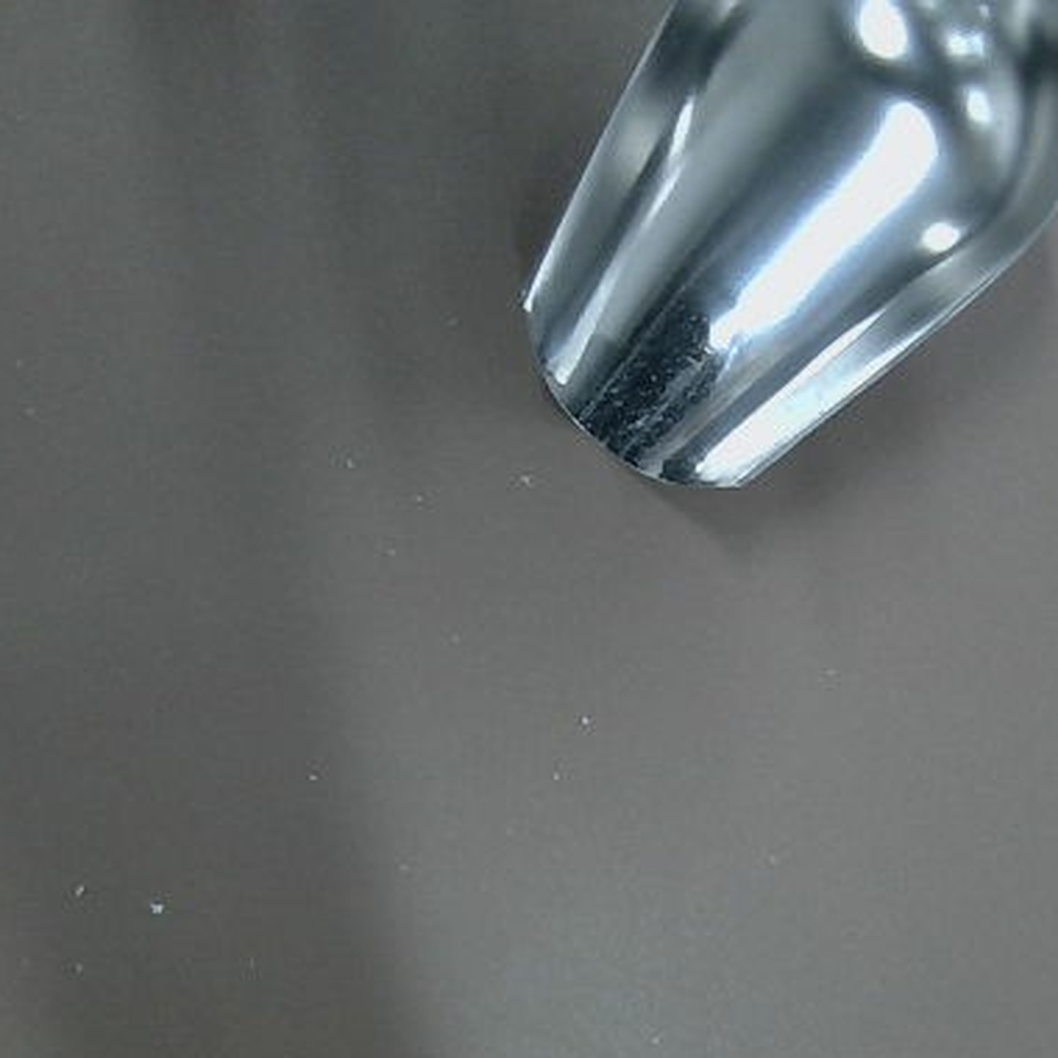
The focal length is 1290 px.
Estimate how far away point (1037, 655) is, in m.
0.343
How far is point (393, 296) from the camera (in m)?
0.324
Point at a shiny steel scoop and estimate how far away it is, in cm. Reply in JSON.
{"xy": [817, 174], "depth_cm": 30.7}
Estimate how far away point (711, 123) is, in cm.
30.2
